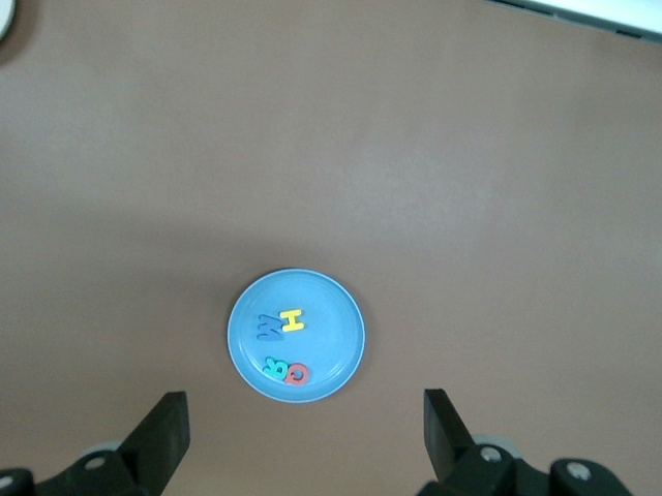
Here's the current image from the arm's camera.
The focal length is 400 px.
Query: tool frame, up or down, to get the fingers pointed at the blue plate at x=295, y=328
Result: Down.
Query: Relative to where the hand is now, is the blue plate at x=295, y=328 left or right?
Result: Left.
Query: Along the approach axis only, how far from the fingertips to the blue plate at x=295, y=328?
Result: Approx. 41.2cm.
